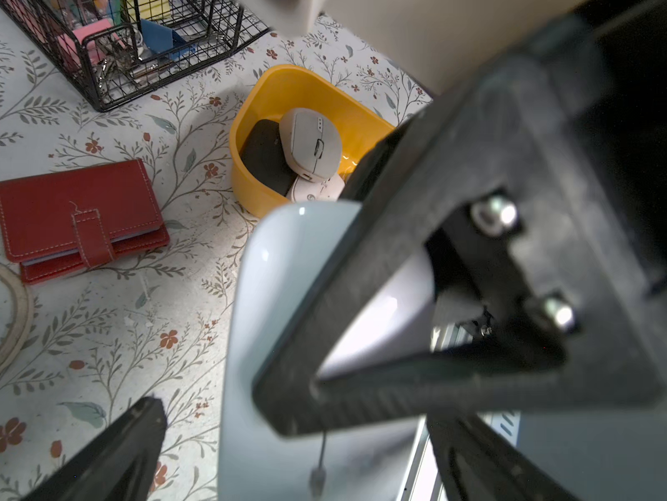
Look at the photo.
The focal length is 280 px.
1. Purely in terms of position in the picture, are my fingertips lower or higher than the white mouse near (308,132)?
lower
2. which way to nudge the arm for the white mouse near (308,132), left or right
right
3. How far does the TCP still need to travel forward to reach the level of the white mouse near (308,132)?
9.2 in
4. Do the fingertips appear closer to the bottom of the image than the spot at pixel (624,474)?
no
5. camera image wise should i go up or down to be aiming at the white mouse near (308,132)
up
